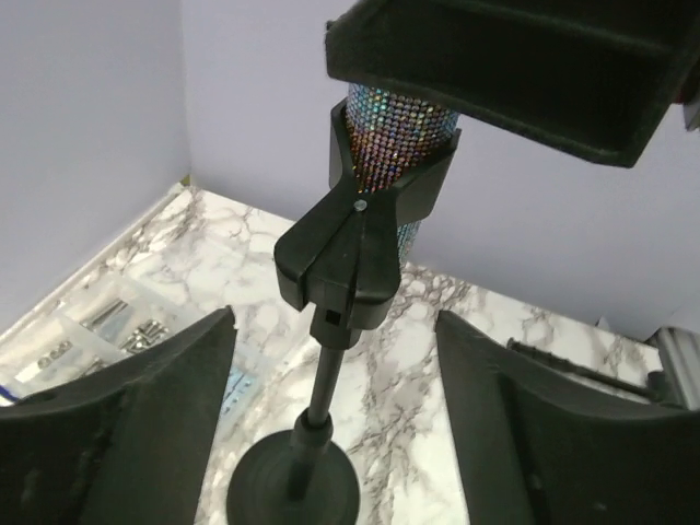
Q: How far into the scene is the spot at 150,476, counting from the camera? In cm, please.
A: Roughly 8.9 cm
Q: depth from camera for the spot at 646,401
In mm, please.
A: Roughly 507 mm
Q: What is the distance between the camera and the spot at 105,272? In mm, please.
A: Roughly 490 mm
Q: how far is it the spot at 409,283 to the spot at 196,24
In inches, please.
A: Roughly 16.8 in
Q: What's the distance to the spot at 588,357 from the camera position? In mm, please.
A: Roughly 549 mm
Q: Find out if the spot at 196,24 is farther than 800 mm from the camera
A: No
